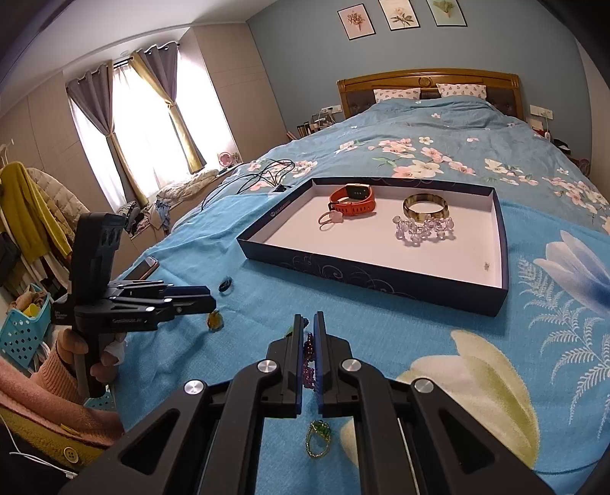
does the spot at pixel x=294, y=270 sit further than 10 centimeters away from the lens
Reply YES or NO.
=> YES.
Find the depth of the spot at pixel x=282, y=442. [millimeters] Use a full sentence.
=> In camera coordinates, the spot at pixel x=282, y=442 has a depth of 123 millimeters.
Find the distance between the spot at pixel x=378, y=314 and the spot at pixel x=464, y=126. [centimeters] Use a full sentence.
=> distance from the spot at pixel x=378, y=314 to the spot at pixel x=464, y=126 is roughly 148.8 centimeters
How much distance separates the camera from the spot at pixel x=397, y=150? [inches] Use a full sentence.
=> Looking through the camera, the spot at pixel x=397, y=150 is about 24.5 inches away.
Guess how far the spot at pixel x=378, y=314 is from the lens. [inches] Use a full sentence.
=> The distance between the lens and the spot at pixel x=378, y=314 is 7.3 inches.
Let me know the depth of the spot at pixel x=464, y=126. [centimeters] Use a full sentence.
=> Along the camera's viewing axis, the spot at pixel x=464, y=126 is 99.4 centimeters out.
